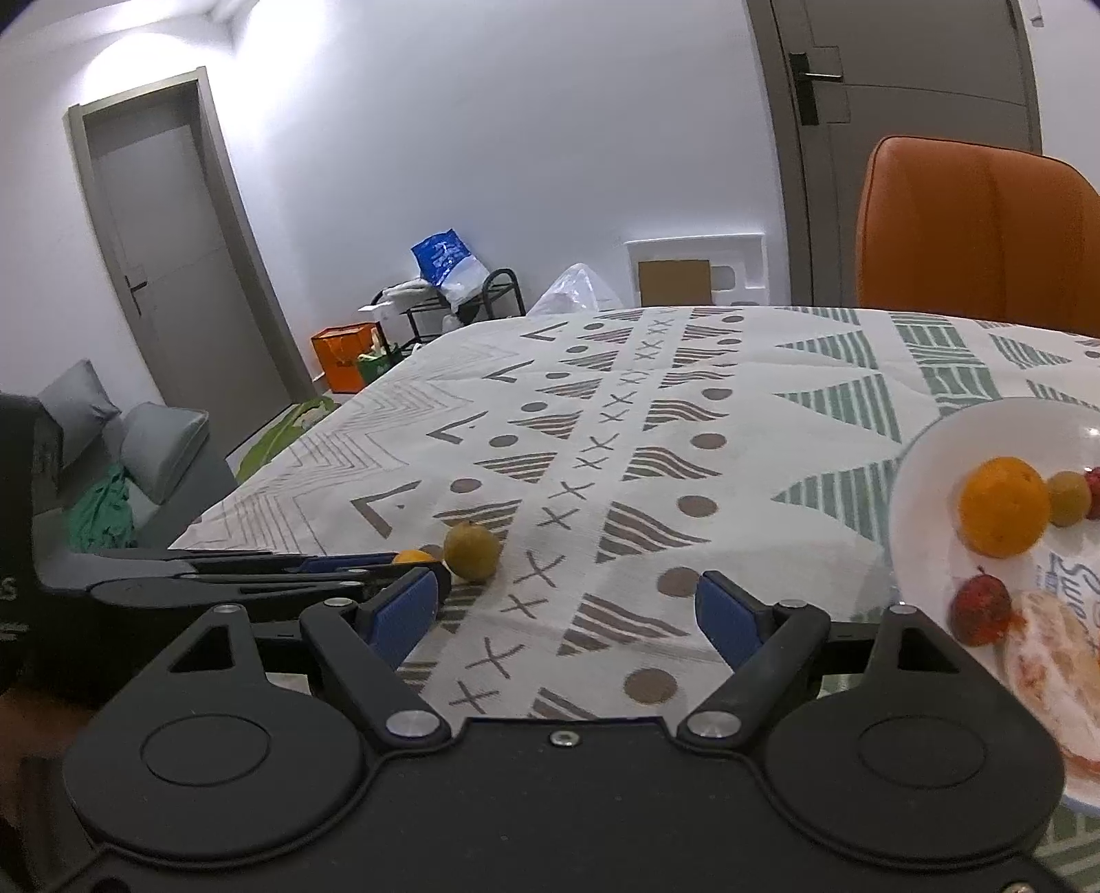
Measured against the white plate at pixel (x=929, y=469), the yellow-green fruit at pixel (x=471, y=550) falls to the left in the image.
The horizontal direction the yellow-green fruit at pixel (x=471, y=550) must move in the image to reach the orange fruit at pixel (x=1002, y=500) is right.
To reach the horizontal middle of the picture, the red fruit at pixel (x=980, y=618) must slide left.
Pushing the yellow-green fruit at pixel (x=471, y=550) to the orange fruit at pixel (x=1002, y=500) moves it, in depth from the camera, closer
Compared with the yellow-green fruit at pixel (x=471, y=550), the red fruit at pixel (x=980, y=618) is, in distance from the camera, closer.
